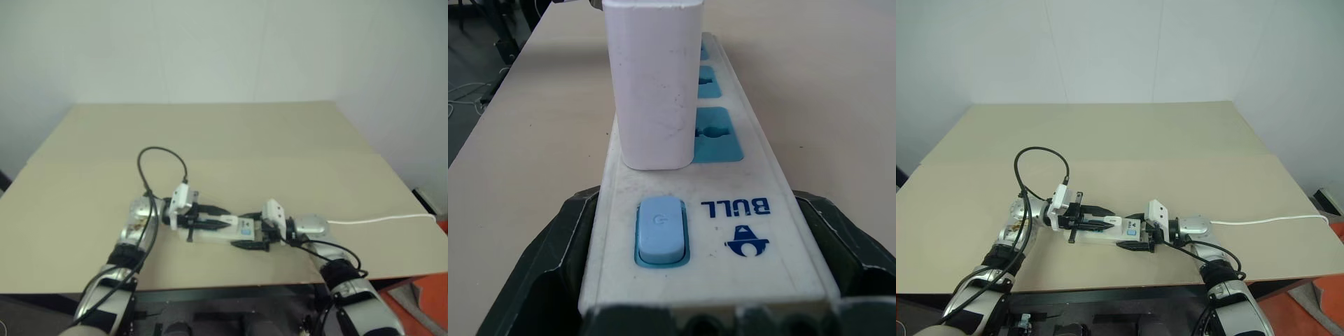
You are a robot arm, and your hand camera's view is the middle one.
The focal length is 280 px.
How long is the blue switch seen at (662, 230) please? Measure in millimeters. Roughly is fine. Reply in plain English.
around 17mm
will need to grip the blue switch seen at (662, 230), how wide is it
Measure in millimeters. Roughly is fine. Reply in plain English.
Maybe 11mm.
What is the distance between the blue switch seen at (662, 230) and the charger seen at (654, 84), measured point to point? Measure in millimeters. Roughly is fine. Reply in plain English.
approx 35mm
